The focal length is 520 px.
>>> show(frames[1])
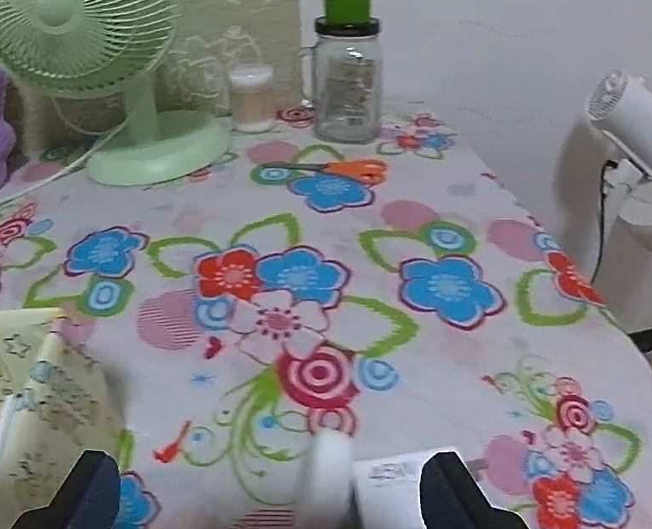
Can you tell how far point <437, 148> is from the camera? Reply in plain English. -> Maybe 0.582m.
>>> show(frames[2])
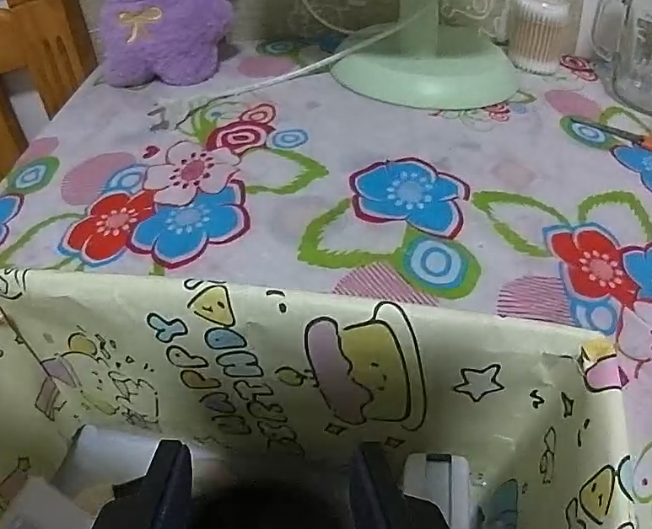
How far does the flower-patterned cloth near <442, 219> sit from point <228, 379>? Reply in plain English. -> roughly 0.192m
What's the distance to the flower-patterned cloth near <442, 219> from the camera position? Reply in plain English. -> Close to 0.302m.
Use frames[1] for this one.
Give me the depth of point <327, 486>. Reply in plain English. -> That's 0.213m.
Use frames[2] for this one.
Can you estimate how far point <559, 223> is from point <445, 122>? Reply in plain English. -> They're about 0.131m apart.
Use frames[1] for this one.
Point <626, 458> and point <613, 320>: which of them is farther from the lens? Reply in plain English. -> Point <613, 320>, I'd say.
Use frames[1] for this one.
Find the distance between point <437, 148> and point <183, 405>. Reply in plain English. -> I'd say 0.421m.
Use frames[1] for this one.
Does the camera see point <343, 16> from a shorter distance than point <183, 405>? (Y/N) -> N
